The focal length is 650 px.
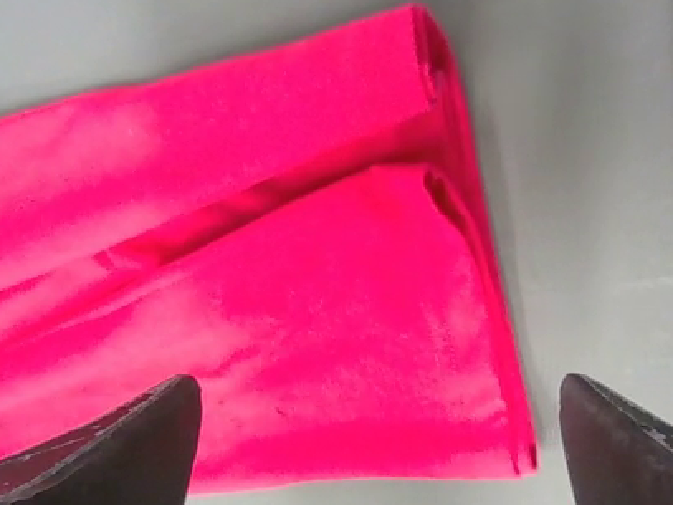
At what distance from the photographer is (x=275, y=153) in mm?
217

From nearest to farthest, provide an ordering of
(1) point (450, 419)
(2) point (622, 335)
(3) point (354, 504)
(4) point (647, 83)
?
(4) point (647, 83)
(2) point (622, 335)
(1) point (450, 419)
(3) point (354, 504)

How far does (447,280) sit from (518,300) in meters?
0.026

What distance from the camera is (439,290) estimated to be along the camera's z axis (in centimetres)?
22.0

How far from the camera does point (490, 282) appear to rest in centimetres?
21.6

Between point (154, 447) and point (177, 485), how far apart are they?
17mm

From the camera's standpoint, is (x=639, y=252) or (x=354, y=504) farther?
(x=354, y=504)

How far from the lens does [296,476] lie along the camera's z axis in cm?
27.0

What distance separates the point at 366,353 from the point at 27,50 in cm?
16.9

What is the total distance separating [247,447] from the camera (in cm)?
27.4

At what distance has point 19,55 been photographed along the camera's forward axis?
25.7cm

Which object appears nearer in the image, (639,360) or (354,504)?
(639,360)

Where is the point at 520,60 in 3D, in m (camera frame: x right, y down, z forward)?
(0.056, -0.059, 0.198)

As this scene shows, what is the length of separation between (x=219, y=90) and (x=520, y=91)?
0.098 m

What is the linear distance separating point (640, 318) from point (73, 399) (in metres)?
0.233

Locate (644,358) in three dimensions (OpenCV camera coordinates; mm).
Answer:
(105, 36, 211)

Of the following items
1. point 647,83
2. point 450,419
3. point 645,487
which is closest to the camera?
point 645,487

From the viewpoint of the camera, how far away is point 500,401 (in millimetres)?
227

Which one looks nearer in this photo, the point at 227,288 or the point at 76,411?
the point at 227,288

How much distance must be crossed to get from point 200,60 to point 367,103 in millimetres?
68

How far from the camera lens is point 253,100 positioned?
21.6cm

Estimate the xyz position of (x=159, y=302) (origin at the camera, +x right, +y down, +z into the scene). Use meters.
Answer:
(-0.068, 0.020, 0.256)

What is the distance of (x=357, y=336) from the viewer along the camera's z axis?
0.236m
